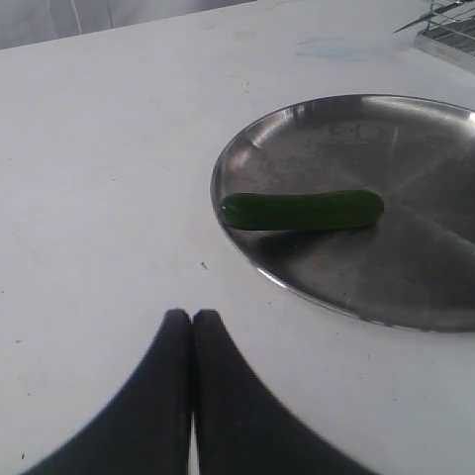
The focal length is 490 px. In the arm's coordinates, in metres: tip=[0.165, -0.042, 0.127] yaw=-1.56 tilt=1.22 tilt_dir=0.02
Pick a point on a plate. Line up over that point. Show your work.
Plate: at (425, 269)
Going straight down, the gripper lands: below the picture
Gap right in the picture ~ 0.138 m
Gap up in the picture ~ 0.134 m
Picture right, in the arm's axes = (cos(yaw), sin(yaw)) = (cos(-1.56), sin(-1.56)) = (0.011, -1.000)
Picture up, in the arm's axes = (-sin(yaw), cos(yaw)) = (1.000, 0.011)
Move = gap right * picture right + gap up * picture up = 0.138 * (0.011, -1.000) + 0.134 * (1.000, 0.011) = (0.136, -0.137) m
New position = tip + move = (0.165, -0.042) + (0.136, -0.137) = (0.301, -0.179) m
Distance to move = sqrt(0.136**2 + (-0.137)**2) = 0.193 m
Lined up already (within 0.02 m)? 0.193 >= 0.02, so no
